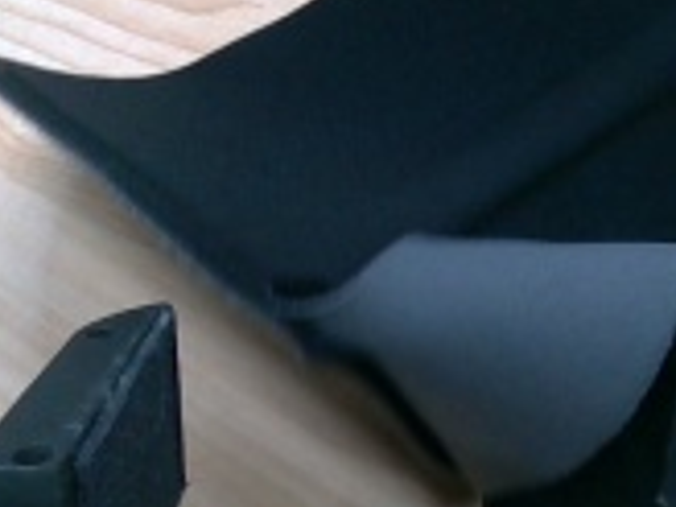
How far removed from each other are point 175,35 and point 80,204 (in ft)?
0.204

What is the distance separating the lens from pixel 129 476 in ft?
0.264

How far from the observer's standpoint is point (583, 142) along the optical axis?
0.182 meters

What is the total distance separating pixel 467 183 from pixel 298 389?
55 millimetres

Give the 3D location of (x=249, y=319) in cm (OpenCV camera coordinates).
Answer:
(-1.7, 1.3, 17.4)

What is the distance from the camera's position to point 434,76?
8.10 inches

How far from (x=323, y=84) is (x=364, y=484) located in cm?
10.1

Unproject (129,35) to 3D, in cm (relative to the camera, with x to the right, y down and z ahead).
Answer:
(-5.3, -5.5, 23.5)

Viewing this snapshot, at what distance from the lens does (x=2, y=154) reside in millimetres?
205

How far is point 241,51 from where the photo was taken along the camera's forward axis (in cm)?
23.0

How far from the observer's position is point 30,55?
23.0cm

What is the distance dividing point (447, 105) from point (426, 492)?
0.288 ft

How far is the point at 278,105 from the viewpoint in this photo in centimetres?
21.0

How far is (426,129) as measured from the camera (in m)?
0.196

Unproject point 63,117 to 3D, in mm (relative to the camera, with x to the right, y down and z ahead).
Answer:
(-58, -28, 193)

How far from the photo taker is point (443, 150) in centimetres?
19.0
